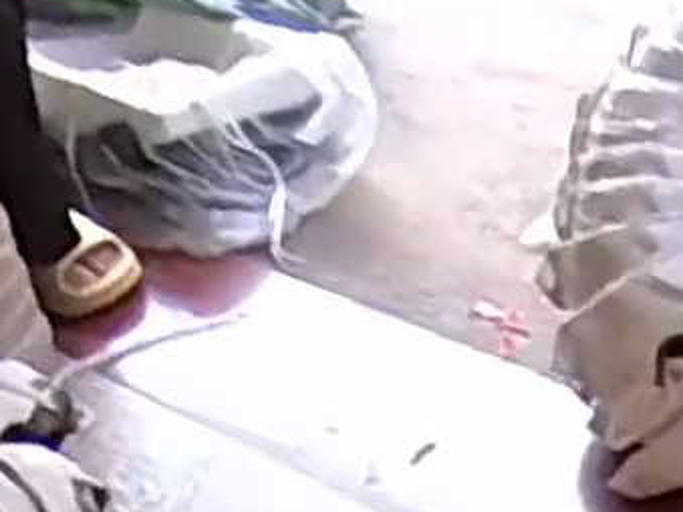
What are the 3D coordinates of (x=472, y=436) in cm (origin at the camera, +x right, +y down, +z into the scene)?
(12.9, 17.7, 148.4)

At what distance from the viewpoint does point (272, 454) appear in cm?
144.1

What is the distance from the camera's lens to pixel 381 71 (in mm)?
2271

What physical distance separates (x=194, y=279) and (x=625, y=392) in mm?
727

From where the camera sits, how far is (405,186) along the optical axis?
197.9 centimetres

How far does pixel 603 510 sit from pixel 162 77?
89.7 cm

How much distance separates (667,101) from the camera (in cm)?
121.5

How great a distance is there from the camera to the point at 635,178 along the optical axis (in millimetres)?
1149

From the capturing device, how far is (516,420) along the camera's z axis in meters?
1.486

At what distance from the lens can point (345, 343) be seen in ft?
5.270

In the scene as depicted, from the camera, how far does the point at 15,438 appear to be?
1325mm

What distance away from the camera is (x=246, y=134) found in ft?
5.921

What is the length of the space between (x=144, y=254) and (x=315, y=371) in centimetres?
29.5

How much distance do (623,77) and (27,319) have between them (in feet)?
2.164

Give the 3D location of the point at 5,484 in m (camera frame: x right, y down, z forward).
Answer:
(-0.261, 0.180, 1.253)

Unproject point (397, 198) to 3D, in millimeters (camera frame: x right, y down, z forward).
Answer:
(73, -74, 1944)
